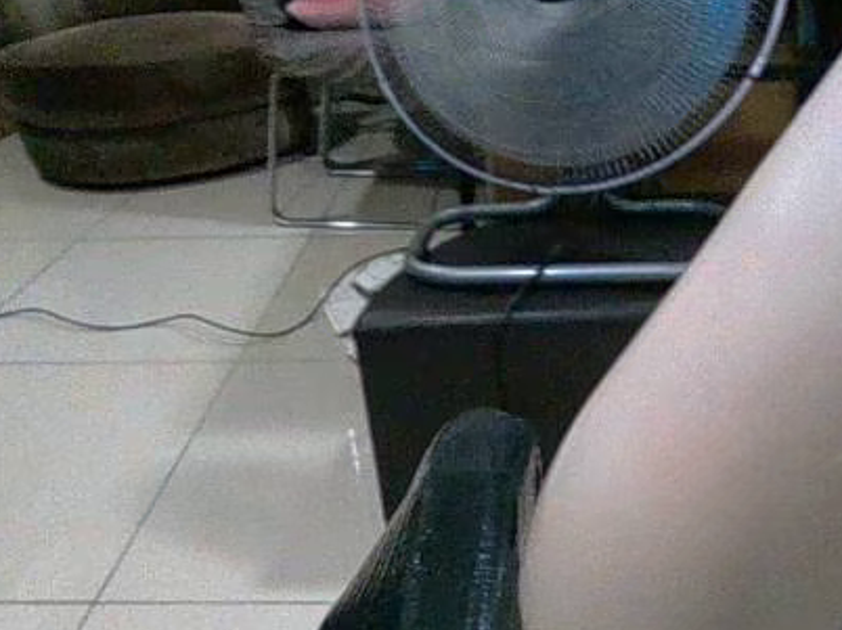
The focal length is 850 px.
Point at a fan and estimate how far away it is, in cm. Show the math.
Position in the image: (570, 28)
Edge pixels: (380, 80), (755, 80)
Apparent size = 755 - 380 = 375 px
Real size ~ 37.2 cm
Depth = focal length * real size / apparent size = 850 * 37.2 / 375 = 84.3 cm
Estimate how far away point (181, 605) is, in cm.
91.8
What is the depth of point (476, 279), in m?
0.883
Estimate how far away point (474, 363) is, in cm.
87.6
